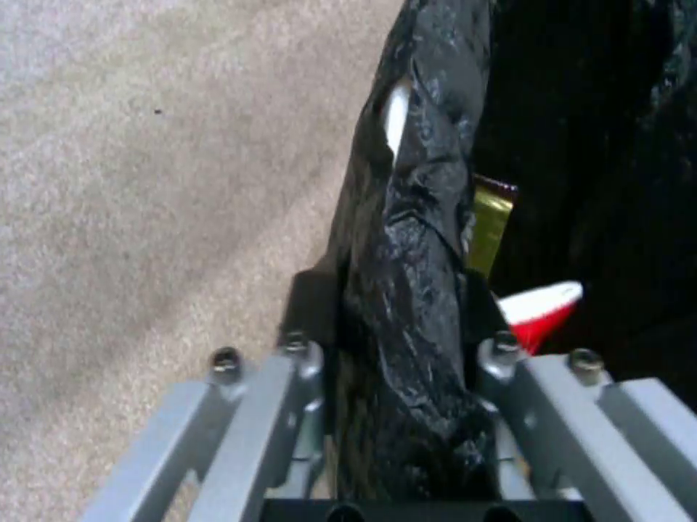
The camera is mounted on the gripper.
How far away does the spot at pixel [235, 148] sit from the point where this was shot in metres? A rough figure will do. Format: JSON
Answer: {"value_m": 0.34}
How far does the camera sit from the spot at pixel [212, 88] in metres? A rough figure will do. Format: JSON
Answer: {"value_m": 0.35}
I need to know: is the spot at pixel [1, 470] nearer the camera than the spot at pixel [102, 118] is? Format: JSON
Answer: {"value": true}
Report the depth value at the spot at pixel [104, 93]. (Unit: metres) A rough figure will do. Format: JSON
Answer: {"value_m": 0.32}
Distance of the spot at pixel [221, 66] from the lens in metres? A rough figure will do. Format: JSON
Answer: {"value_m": 0.35}
